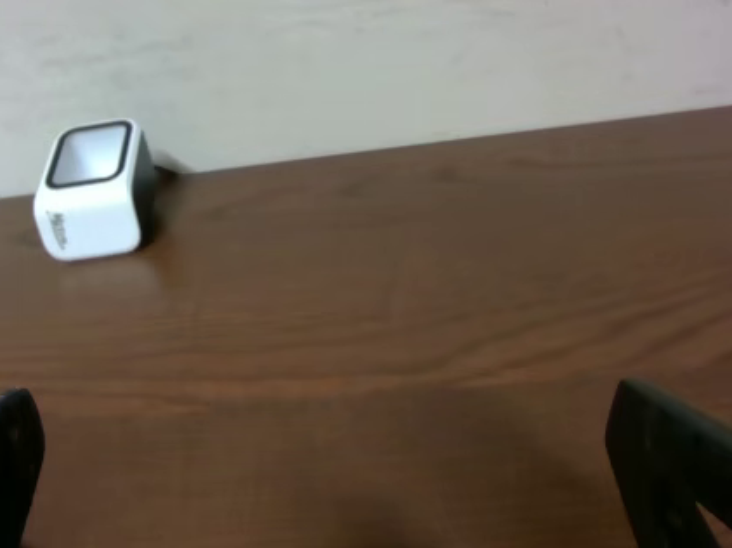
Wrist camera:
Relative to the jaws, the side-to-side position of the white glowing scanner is 7 inches to the left.
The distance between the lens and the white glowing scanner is 18 inches.
